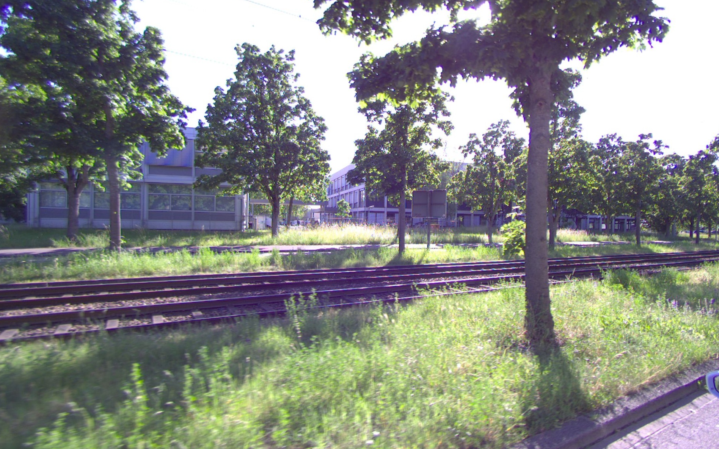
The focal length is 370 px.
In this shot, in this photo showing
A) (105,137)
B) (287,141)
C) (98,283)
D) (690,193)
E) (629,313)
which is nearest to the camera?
(629,313)

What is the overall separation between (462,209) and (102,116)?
219 feet

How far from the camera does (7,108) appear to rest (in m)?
9.90

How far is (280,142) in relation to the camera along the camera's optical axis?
953 inches

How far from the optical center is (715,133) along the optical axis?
1104cm

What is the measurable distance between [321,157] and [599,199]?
149 ft

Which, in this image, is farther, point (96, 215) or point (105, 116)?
point (96, 215)

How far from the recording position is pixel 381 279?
35.5 feet

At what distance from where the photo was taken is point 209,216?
36204mm

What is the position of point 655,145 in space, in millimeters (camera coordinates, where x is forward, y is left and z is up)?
(29037, -23167, 5941)

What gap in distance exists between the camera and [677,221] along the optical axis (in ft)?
254

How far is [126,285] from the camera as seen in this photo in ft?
31.1

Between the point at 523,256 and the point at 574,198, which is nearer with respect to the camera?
the point at 523,256

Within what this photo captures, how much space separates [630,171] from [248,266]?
29.3m

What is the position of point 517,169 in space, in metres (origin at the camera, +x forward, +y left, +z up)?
(22.95, -9.71, 3.23)

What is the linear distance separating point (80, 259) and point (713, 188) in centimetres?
4772

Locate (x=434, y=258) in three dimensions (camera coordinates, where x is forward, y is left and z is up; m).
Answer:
(16.45, -3.32, -1.45)

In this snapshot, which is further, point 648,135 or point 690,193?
point 690,193

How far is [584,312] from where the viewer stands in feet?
20.1

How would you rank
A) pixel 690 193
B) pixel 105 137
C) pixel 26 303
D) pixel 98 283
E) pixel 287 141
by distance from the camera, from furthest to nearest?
pixel 690 193
pixel 287 141
pixel 105 137
pixel 98 283
pixel 26 303

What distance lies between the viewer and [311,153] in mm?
26356

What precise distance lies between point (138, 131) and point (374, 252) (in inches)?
380

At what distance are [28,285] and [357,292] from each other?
7945mm
